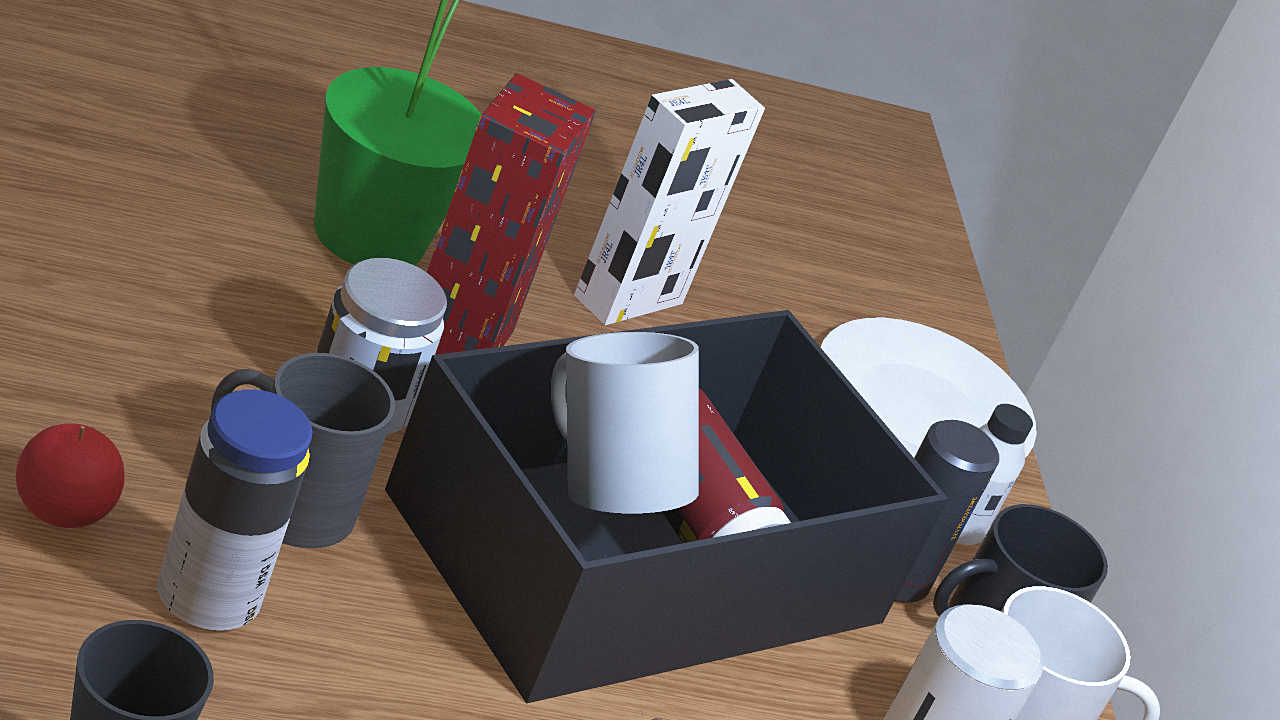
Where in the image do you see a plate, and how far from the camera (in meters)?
(920,377), 2.044 meters

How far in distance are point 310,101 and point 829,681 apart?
26.49 inches

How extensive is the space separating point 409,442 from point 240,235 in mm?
288

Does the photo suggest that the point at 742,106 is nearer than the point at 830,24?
Yes

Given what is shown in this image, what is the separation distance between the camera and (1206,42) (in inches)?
164.45

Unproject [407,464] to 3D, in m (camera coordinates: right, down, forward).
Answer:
(-0.154, 0.069, 1.710)

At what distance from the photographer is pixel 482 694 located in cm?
161.8

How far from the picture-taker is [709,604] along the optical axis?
5.445 ft

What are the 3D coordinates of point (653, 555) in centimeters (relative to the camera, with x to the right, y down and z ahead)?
(0.8, 12.0, 158.6)

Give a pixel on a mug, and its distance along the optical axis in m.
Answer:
(331, 452), 1.620 m

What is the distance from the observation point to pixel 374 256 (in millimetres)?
1916

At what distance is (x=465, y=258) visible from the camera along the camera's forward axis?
181.4 centimetres

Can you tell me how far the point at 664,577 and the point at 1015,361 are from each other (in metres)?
1.714

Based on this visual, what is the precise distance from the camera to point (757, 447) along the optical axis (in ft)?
6.179

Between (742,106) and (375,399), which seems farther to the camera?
(742,106)

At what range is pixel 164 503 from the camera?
5.443ft

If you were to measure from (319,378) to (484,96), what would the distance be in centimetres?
54.9

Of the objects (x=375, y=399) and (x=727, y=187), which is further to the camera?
(x=727, y=187)

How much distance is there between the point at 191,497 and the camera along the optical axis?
5.029ft
